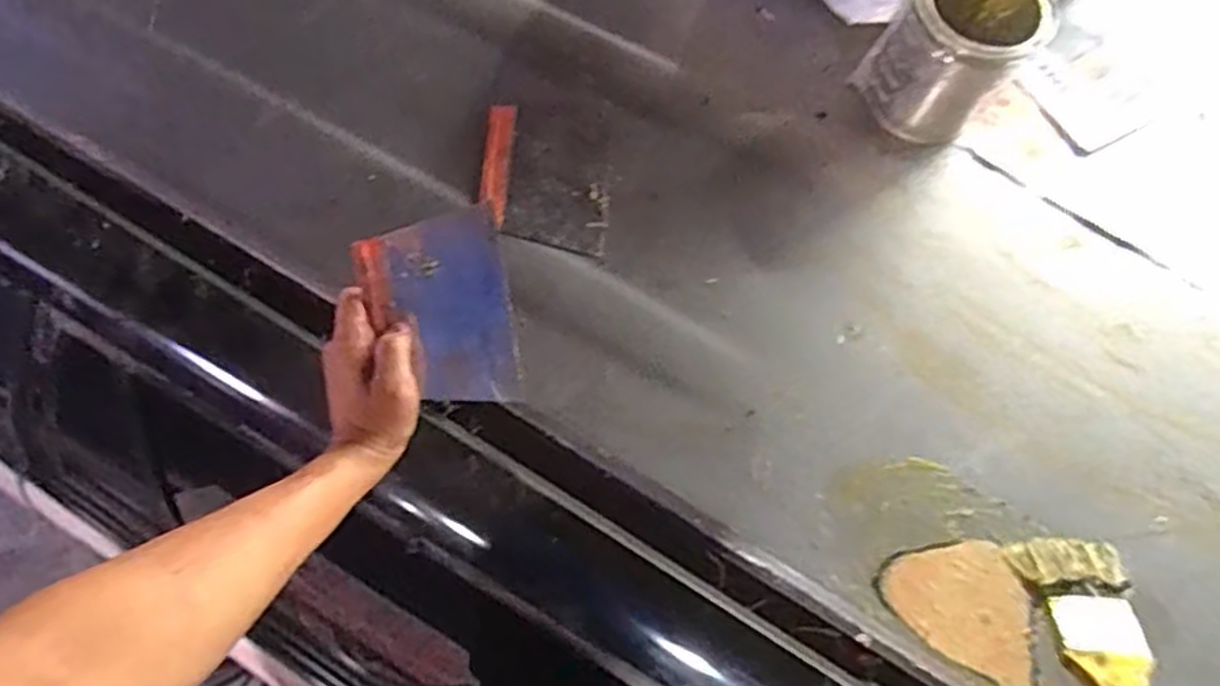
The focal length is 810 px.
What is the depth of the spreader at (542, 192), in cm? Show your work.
Edges: (483, 144), (602, 256)
True span ≈ 13.4 cm
Span in pixels = √((602 - 483)² + (256 - 144)²) = 163 px
Distance = focal length · true span / span in pixels = 810 · 13.4 / 163 = 66.6 cm
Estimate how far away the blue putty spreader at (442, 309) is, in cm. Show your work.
Edges: (434, 216), (476, 402)
True span ≈ 13.6 cm
Span in pixels = √((476 - 434)² + (402 - 216)²) = 191 px
Distance = focal length · true span / span in pixels = 810 · 13.6 / 191 = 57.7 cm
